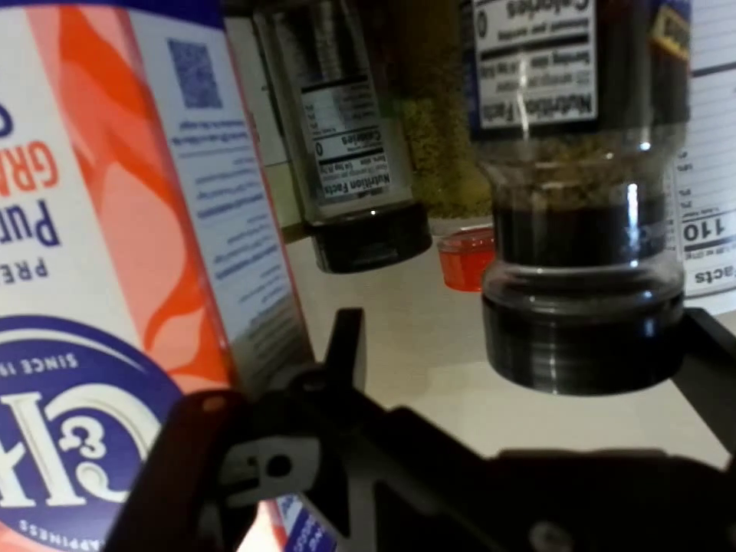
Distance between the sugar canister @ x=107, y=247 and the dark bottle @ x=573, y=271 please
I need it in centimeters. Reply in plain English.

A straight line from the sugar canister @ x=107, y=247 to the dark bottle @ x=573, y=271 would be 9.8cm long.

Distance between the spot at pixel x=165, y=524 and the spot at pixel x=679, y=298 please
I need it in centimeters. Reply in plain English.

A straight line from the spot at pixel x=165, y=524 to the spot at pixel x=679, y=298 would be 11.7cm long.

Distance between the spot at pixel x=616, y=96 and the spot at pixel x=655, y=317 please
I need it in centimeters. Reply in plain English.

A straight line from the spot at pixel x=616, y=96 to the spot at pixel x=655, y=317 would be 5.0cm long.

Distance between the spot at pixel x=134, y=366 and the spot at pixel x=172, y=22 please
I need it in centimeters. Reply in plain English.

A straight line from the spot at pixel x=134, y=366 to the spot at pixel x=172, y=22 would be 7.0cm long.

Which sits further from the lens, the spot at pixel x=165, y=524 or the spot at pixel x=679, y=298? Reply in plain English.

Of the spot at pixel x=679, y=298 and the spot at pixel x=165, y=524, the one farther from the camera is the spot at pixel x=679, y=298.

I want to know how far the dark bottle @ x=573, y=271 is from the camera. I need it in centimeters. Reply in plain English.

By my estimate, the dark bottle @ x=573, y=271 is 12.6cm from the camera.

Could you check if the sugar canister @ x=107, y=247 is closer to the camera than 20cm?

yes

